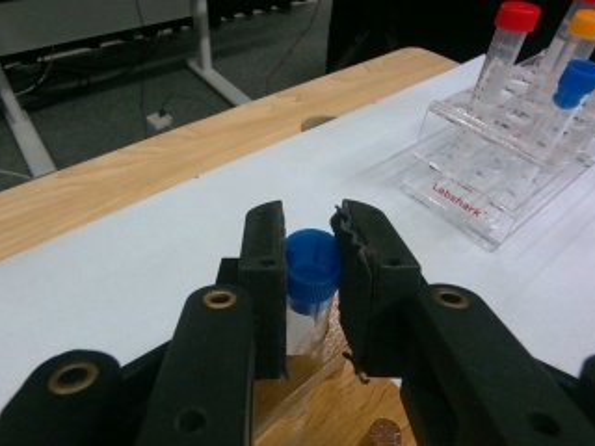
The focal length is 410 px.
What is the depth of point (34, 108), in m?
1.533
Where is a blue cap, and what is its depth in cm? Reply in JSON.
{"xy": [581, 77], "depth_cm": 19.3}
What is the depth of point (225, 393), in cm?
5.2
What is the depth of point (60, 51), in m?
1.787
